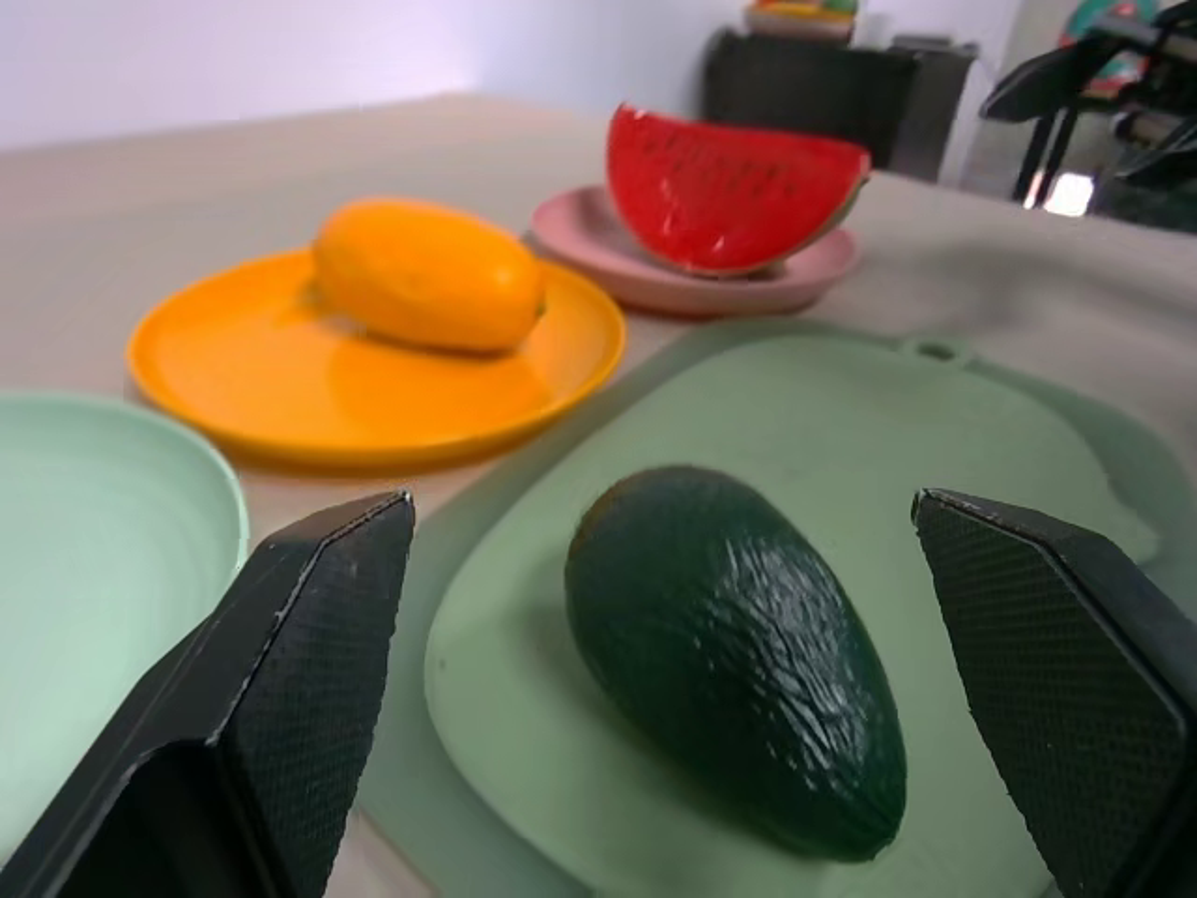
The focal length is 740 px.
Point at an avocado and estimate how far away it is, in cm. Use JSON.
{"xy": [721, 635], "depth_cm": 13.7}
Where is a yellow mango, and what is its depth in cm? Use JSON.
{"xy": [421, 272], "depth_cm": 30.5}
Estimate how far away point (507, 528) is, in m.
0.224
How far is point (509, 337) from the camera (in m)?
0.312
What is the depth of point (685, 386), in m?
0.306
